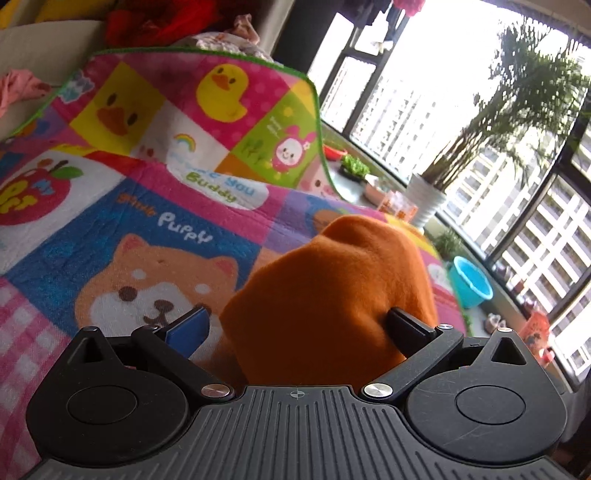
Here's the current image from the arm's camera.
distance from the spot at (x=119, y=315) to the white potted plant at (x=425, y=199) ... 1827 millimetres
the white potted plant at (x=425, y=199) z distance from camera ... 1672 millimetres
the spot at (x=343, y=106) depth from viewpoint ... 2916 millimetres
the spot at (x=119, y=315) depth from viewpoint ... 174 millimetres
